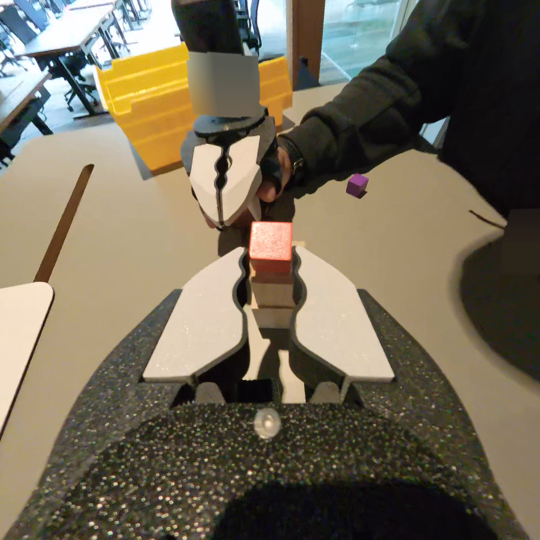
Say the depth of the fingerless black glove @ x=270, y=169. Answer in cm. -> 21.1 centimeters
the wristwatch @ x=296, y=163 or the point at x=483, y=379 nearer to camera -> The point at x=483, y=379
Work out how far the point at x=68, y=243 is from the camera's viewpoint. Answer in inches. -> 12.4 inches
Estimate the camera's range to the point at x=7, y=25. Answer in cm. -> 272.0 centimeters
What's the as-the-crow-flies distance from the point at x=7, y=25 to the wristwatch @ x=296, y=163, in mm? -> 4881 millimeters
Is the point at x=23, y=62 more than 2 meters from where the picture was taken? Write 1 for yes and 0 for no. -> 1
